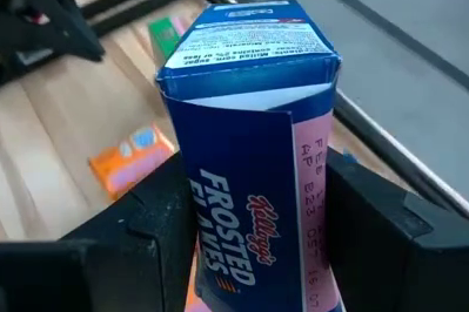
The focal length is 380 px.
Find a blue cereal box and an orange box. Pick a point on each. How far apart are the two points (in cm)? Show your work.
Blue cereal box: at (247, 76), depth: about 7.6 cm
Orange box: at (127, 162), depth: about 34.3 cm
Difference across the image: about 11.2 cm
Depth difference = 34.3 - 7.6 = 26.7 cm
Distance = sqrt(difference across the image^2 + depth difference^2) = sqrt(11.2^2 + 26.7^2) = 29.0 cm
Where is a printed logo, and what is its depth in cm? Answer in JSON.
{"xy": [260, 207], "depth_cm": 8.3}
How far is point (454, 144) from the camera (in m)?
1.531
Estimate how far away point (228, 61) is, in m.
0.080
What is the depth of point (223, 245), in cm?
8.9
